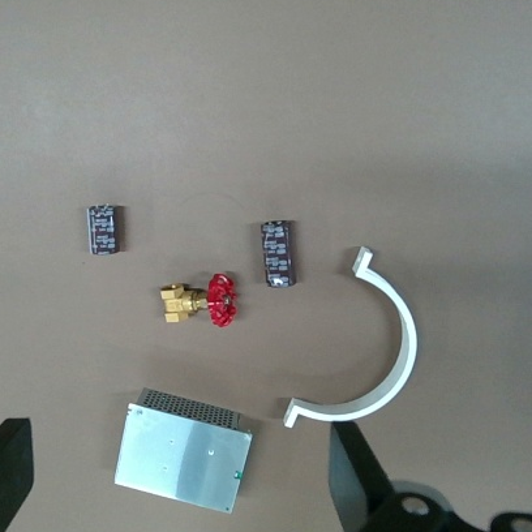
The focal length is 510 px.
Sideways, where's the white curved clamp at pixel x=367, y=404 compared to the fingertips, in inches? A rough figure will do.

About 6 inches right.

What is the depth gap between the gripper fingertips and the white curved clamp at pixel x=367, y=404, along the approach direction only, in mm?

Around 333 millimeters to go.

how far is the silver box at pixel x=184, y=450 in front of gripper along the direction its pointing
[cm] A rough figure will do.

34 centimeters forward.

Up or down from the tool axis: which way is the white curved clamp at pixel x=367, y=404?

It's down.

